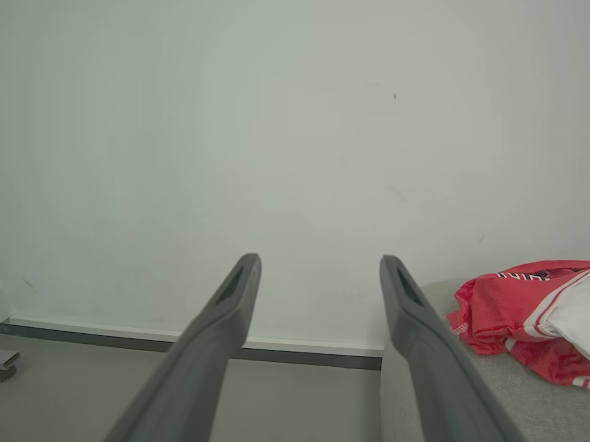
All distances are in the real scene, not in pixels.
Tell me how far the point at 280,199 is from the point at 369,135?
0.200 meters

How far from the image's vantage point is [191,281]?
0.701 m

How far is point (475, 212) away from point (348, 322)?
0.355 meters

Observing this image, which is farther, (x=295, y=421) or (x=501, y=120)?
(x=295, y=421)

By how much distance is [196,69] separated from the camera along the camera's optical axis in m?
0.540

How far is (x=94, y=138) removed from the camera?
0.620m

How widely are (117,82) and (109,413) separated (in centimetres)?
65.5

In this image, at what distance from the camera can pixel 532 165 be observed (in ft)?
1.564

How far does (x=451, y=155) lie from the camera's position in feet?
1.642

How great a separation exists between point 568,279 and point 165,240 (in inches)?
26.87

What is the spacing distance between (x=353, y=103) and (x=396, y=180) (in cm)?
15.0

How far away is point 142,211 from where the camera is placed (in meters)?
0.658

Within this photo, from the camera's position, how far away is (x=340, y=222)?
583 millimetres

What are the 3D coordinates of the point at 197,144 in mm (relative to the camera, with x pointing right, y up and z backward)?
(-178, 139, -584)

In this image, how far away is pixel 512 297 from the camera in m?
0.270

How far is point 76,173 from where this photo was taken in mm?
656

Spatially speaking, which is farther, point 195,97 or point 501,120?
point 195,97

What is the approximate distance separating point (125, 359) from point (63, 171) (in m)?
0.472

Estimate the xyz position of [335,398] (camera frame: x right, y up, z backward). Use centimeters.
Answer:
(8.5, -39.0, -62.7)

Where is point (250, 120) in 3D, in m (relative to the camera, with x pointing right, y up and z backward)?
(-0.077, 0.174, -0.550)

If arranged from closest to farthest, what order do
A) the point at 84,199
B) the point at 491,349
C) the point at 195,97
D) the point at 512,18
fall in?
the point at 491,349, the point at 512,18, the point at 195,97, the point at 84,199

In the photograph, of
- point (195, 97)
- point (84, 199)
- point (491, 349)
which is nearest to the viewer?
point (491, 349)

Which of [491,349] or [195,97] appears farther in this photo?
[195,97]
